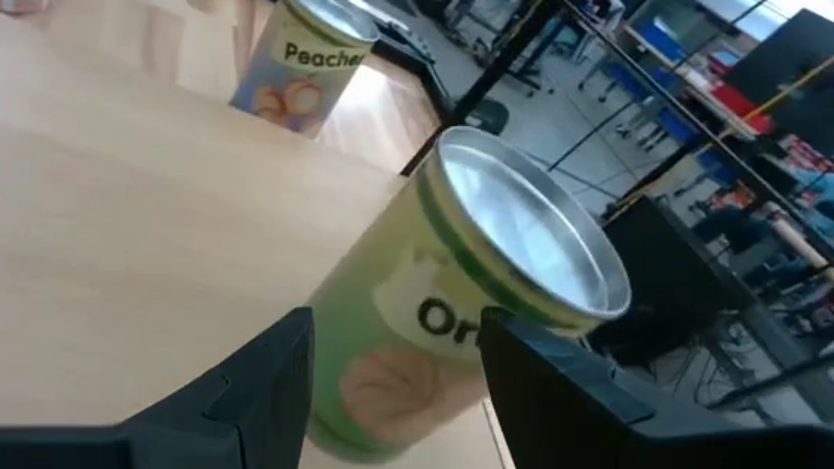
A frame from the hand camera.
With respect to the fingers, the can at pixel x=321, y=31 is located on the left.
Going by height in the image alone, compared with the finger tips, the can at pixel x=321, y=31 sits higher.
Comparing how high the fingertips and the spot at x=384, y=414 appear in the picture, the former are higher.
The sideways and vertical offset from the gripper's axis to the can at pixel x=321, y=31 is 0.03 m left and 0.07 m up.
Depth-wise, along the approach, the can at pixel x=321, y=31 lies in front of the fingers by 0.22 m.
